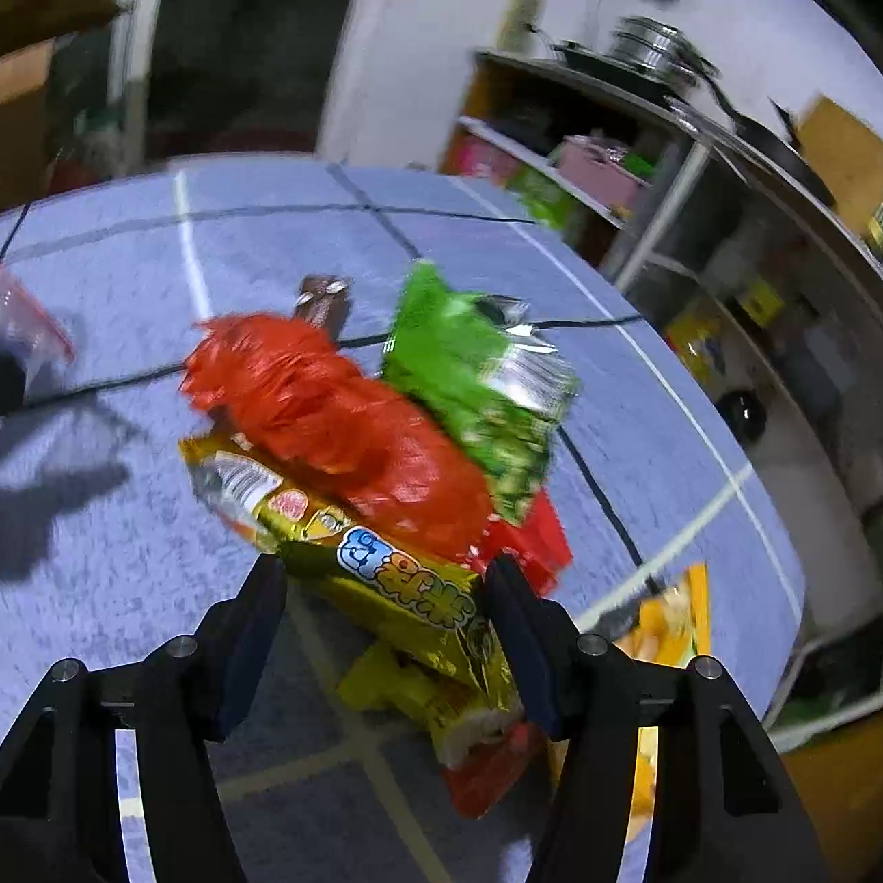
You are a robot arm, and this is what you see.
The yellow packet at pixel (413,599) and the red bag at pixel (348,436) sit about 4.7 cm from each other.
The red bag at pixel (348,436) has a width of 3.7 cm.
